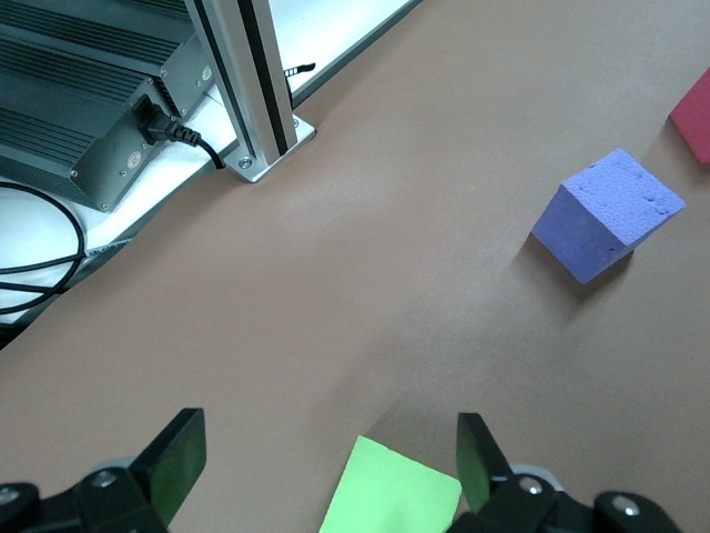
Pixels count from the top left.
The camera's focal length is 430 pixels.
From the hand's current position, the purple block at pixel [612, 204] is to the right.
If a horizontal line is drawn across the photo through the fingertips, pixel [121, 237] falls above it.
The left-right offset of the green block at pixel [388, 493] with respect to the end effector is 0.026 meters to the right.
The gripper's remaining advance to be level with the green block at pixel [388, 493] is 0.051 meters.
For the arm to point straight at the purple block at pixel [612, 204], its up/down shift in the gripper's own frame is 0.096 meters up.
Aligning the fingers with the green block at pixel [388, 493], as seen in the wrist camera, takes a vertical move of 0.057 meters down.
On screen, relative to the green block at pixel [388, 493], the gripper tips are higher.
